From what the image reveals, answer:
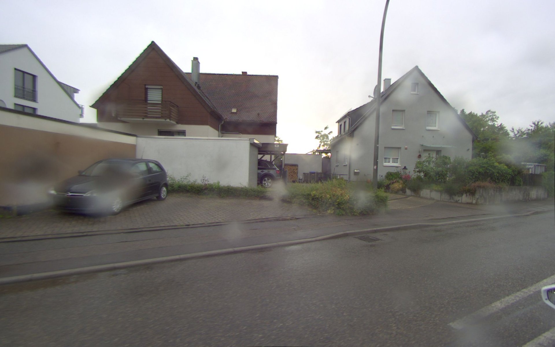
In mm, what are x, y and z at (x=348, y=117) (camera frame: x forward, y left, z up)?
(23130, -5592, 4538)

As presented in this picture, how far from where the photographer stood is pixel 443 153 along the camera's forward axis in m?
17.3

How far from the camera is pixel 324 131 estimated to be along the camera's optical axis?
34082mm

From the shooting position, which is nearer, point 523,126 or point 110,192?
point 110,192

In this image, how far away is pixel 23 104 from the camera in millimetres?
24867

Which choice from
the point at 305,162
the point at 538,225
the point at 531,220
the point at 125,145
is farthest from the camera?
the point at 305,162

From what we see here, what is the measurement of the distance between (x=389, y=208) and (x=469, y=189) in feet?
23.8

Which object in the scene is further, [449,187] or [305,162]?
[305,162]

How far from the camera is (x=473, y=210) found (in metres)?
12.3

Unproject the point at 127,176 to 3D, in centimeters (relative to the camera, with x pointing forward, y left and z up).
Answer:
(821, 440, -3)

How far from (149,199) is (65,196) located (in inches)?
119

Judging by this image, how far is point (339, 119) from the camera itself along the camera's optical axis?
87.5 feet

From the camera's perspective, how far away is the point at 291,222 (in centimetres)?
767

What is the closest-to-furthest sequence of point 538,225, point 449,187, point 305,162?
point 538,225, point 449,187, point 305,162

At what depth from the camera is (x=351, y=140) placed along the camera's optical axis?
2083 cm

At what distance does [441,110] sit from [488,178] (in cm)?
650

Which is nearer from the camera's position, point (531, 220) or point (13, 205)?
point (13, 205)

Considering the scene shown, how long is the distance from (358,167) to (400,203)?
26.7 ft

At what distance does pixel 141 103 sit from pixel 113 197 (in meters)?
11.2

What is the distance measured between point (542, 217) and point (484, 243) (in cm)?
714

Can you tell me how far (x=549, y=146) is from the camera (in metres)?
25.4

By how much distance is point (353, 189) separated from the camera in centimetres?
987

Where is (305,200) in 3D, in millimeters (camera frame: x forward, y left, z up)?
(10190, -915, -856)
